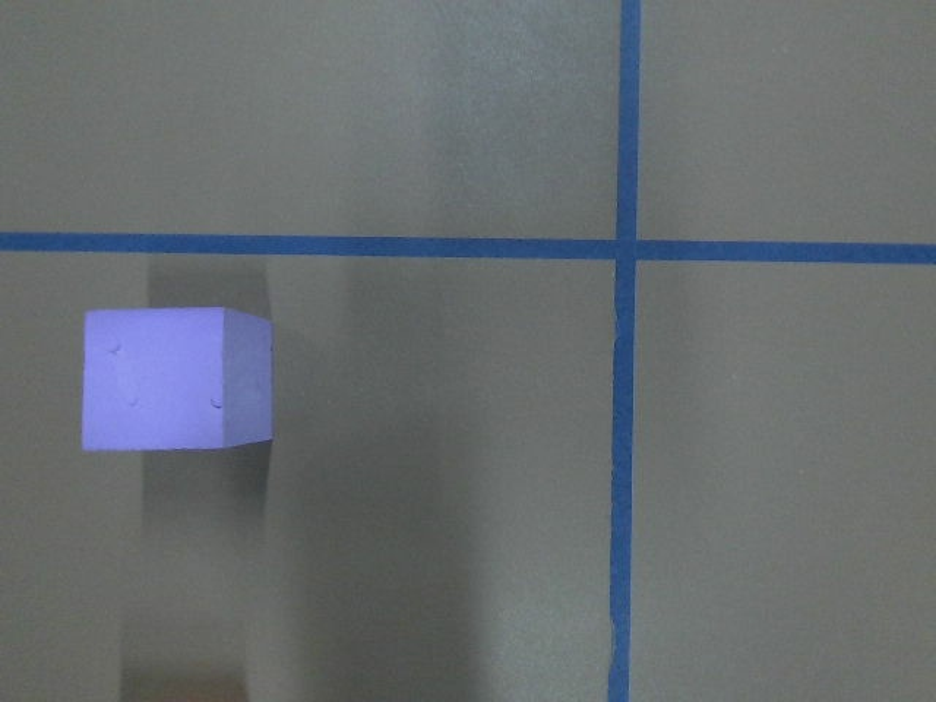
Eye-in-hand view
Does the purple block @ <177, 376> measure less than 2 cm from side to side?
No
